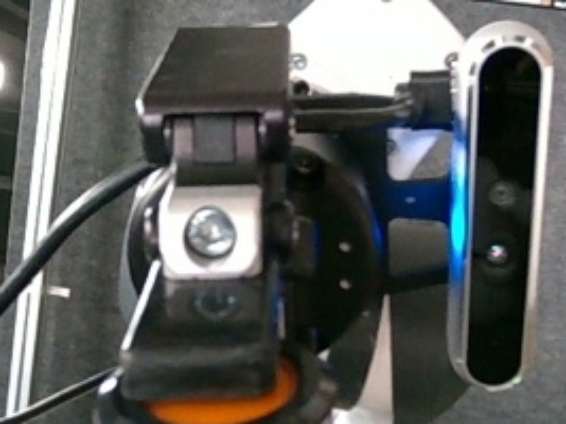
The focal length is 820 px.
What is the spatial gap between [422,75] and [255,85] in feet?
0.24

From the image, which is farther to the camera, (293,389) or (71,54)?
(71,54)

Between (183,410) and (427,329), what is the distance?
138 millimetres

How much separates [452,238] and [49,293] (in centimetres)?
133.2

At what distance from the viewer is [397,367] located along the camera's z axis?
0.31 metres

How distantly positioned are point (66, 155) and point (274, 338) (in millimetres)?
1378

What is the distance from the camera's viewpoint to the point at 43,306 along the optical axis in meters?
1.48

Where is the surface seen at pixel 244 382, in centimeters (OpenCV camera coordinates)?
(-0.8, 3.8, 18.3)

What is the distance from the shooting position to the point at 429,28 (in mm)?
259

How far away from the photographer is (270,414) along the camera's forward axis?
187 millimetres

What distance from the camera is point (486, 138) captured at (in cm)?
24.0

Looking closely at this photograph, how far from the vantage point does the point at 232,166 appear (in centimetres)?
18.8

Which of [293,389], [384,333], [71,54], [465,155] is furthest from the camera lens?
[71,54]

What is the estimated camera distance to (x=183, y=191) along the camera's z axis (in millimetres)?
185

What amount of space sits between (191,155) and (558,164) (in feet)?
4.19

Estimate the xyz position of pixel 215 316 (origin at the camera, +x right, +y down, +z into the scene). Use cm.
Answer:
(-1.5, 2.4, 18.4)

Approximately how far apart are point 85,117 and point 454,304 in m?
1.33

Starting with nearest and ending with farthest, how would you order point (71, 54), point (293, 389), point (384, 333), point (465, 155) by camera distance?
point (293, 389)
point (465, 155)
point (384, 333)
point (71, 54)

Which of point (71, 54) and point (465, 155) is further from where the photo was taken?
point (71, 54)

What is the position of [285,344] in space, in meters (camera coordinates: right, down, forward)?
(0.001, 0.034, 0.208)

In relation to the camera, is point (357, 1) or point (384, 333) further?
point (384, 333)

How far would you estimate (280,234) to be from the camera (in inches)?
7.61

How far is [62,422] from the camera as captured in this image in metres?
1.48
